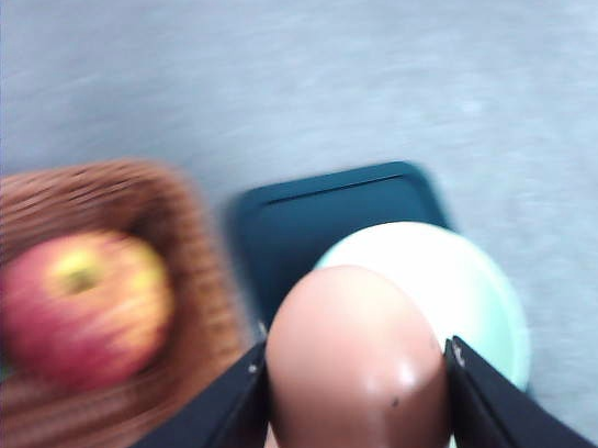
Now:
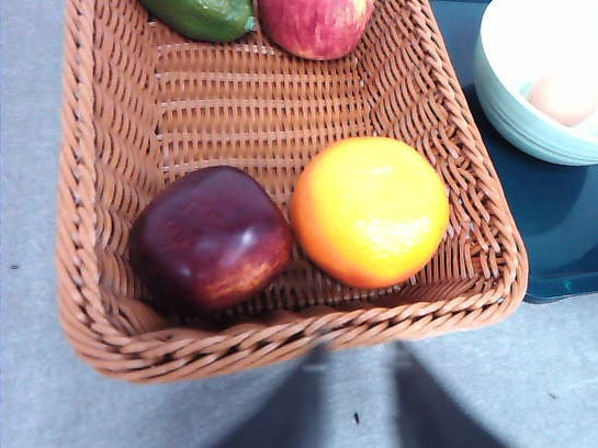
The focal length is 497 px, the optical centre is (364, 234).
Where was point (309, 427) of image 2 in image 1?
on the gripper
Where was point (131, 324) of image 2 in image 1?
out of view
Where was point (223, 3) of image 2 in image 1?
out of view
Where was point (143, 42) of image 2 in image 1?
out of view
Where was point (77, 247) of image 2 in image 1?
out of view
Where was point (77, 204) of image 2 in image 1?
out of view
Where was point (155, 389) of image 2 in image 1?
out of view
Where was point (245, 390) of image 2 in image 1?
out of view
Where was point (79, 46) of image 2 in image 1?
out of view
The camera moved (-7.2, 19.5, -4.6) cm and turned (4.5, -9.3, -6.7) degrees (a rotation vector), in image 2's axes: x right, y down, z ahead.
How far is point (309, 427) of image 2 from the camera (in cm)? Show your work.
Same point in image 1: it moves with the camera, so can't triangulate
Estimated depth: about 8.6 cm
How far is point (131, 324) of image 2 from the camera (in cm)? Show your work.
Same point in image 1: out of view, so can't triangulate
Estimated depth: about 18.9 cm
